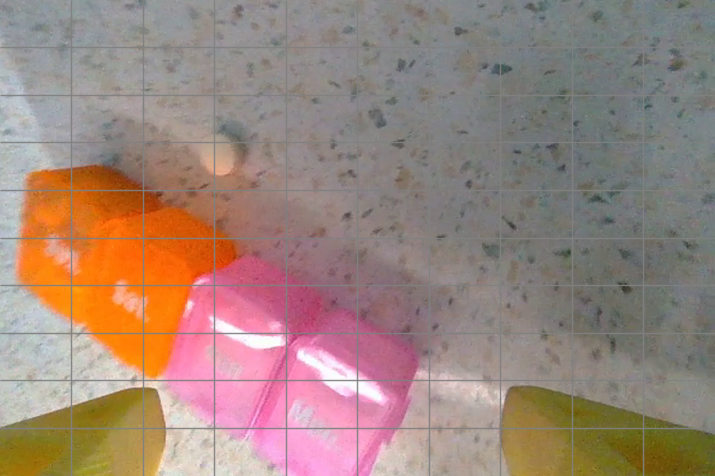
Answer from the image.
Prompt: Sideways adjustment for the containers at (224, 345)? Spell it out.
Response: Left: one inch.

